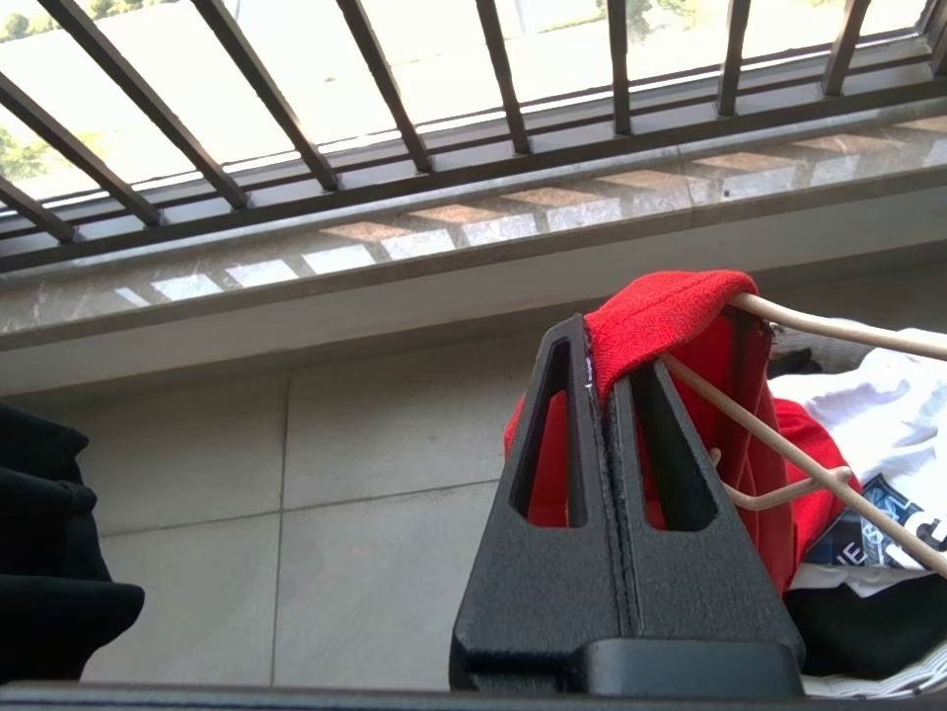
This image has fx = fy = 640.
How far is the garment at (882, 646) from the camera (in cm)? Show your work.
Physical span ≈ 7.0 cm
Opposite edges: (877, 592), (886, 677)
Span in pixels = √((886 − 877)² + (677 − 592)²) = 85 px
Depth = focal length × physical span / span in pixels = 640 × 7.0 / 85 = 52.7 cm
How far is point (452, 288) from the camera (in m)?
0.936
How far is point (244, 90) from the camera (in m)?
0.743
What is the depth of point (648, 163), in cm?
84.4
